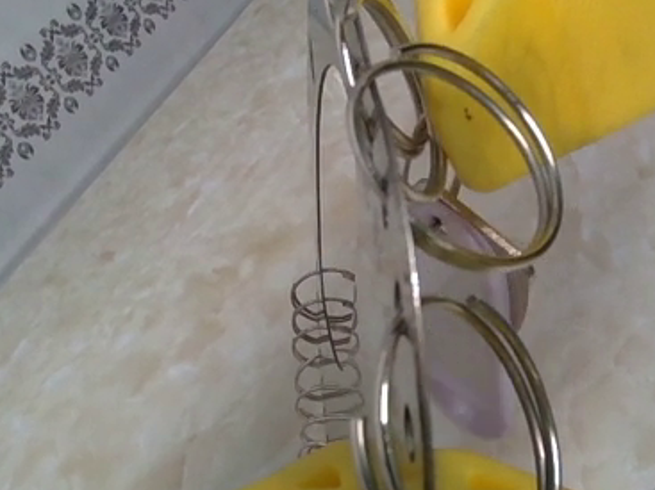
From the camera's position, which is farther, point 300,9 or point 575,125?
point 300,9

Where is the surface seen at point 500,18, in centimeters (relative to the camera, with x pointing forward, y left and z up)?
(7.6, -1.9, 2.5)

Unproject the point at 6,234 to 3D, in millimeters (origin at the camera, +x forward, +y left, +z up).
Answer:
(610, 264, 9)

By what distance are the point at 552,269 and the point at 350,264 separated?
0.412 feet

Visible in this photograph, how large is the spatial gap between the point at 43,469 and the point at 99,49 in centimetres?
39.4

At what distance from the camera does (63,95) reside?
2.092 ft

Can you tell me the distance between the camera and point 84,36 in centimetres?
65.0

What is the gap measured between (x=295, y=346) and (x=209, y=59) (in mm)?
388

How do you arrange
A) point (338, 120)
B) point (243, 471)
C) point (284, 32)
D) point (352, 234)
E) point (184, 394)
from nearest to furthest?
point (243, 471), point (184, 394), point (352, 234), point (338, 120), point (284, 32)

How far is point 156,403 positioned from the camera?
1.385 feet

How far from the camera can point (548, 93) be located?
0.277 feet

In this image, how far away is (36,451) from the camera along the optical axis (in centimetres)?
43.5

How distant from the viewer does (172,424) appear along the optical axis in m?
0.41

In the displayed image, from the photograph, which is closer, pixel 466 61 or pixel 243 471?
pixel 466 61

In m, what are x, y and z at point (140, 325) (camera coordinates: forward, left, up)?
(0.475, 0.121, -0.052)

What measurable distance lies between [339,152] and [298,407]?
21.0 cm

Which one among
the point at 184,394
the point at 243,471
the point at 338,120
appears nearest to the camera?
the point at 243,471

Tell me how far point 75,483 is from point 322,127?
11.64 inches

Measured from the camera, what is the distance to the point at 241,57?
67.7 centimetres

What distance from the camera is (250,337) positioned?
427mm

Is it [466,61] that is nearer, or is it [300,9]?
[466,61]

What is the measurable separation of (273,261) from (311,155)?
10.2 cm

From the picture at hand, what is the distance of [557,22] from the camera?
3.21 inches
